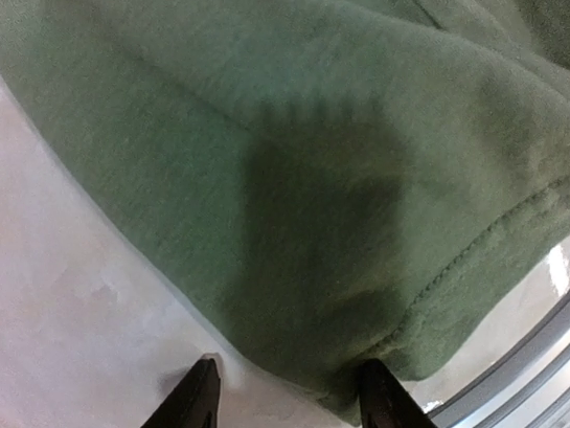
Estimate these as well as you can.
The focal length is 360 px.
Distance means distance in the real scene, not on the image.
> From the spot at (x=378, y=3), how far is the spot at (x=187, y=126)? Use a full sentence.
Between the spot at (x=378, y=3) and the spot at (x=187, y=126), the distance is 2.3 inches.
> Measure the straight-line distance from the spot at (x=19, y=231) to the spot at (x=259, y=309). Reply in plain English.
Straight-line distance, the spot at (x=19, y=231) to the spot at (x=259, y=309): 3.0 inches.
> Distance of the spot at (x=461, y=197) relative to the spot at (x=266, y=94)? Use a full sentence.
Going straight from the spot at (x=266, y=94) to the spot at (x=461, y=197) covers 2.1 inches.
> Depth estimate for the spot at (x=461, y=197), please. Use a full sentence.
The z-distance from the camera to the spot at (x=461, y=197) is 3.2 inches.
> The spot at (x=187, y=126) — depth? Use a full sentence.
The camera's distance to the spot at (x=187, y=126) comes out to 3.2 inches.
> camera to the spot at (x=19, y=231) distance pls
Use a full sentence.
The range from the camera to the spot at (x=19, y=231) is 3.4 inches.
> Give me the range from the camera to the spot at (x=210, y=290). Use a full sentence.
Measured from the camera, the spot at (x=210, y=290) is 3.6 inches away.
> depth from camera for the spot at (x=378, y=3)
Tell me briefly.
The scene depth at the spot at (x=378, y=3) is 3.0 inches.
